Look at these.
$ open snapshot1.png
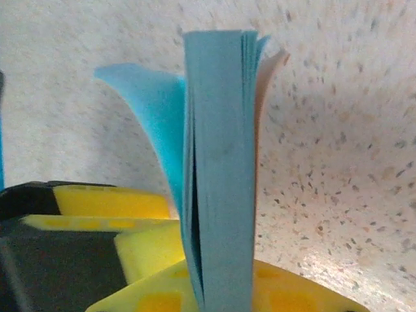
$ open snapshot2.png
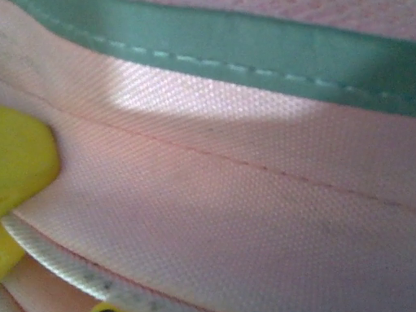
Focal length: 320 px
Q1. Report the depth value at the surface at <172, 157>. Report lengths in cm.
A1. 7.0cm

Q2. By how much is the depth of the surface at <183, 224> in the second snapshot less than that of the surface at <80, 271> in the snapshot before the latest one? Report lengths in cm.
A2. 3.9cm

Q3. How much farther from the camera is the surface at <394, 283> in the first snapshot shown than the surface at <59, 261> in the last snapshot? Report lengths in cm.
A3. 4.6cm

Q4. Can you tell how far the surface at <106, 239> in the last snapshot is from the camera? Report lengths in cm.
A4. 6.8cm

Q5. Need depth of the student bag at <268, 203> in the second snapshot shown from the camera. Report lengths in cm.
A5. 6.6cm

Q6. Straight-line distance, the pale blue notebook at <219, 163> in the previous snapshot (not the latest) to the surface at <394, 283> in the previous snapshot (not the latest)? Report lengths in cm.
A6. 10.1cm

